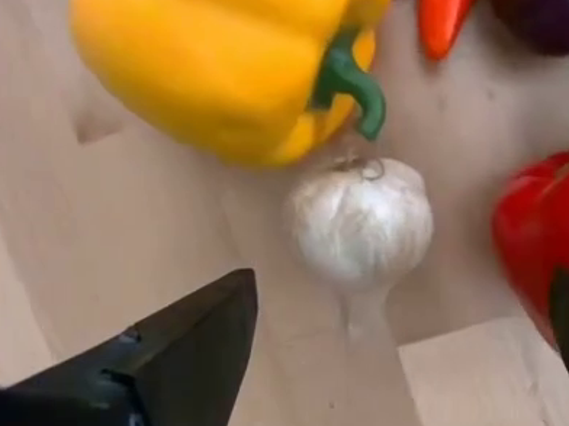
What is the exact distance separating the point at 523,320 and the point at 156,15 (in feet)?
0.517

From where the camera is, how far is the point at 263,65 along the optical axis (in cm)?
12.1

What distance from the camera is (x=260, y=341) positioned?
0.194m

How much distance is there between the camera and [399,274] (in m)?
0.145

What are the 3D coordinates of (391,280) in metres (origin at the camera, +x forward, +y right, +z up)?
(0.146, 0.034, -0.021)

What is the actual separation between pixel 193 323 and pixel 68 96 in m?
0.156

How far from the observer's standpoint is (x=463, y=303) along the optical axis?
0.564ft

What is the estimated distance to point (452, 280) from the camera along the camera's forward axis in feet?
0.565

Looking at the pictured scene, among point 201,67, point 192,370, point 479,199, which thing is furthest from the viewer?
point 479,199

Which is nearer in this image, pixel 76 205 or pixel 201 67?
pixel 201 67

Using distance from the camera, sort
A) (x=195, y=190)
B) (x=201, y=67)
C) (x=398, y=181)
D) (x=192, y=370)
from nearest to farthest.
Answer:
1. (x=192, y=370)
2. (x=201, y=67)
3. (x=398, y=181)
4. (x=195, y=190)

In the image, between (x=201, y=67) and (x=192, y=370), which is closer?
(x=192, y=370)

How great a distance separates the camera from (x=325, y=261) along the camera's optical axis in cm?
14.5

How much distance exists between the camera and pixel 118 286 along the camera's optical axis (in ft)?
0.678

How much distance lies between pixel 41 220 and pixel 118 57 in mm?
110

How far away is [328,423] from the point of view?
0.623ft

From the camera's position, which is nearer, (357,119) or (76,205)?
(357,119)

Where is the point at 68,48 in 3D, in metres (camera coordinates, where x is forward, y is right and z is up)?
(0.202, -0.084, 0.065)

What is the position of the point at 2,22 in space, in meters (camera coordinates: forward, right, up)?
(0.208, -0.111, 0.076)

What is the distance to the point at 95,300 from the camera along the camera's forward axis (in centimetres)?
21.0

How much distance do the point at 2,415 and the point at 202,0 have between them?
0.101 metres

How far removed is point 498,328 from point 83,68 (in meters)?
0.192

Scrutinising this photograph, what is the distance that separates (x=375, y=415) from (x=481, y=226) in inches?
3.40
